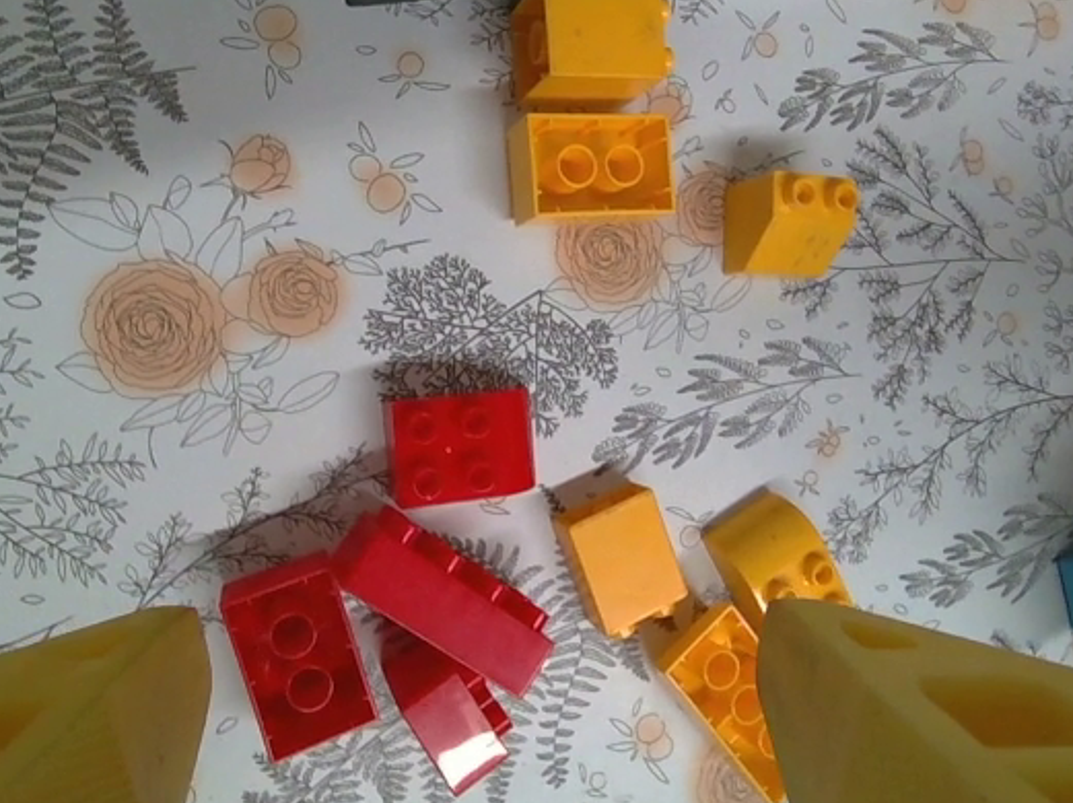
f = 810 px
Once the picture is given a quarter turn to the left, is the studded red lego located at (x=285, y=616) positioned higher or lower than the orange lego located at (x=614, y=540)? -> lower
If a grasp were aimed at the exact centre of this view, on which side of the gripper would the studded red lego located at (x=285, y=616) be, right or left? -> left
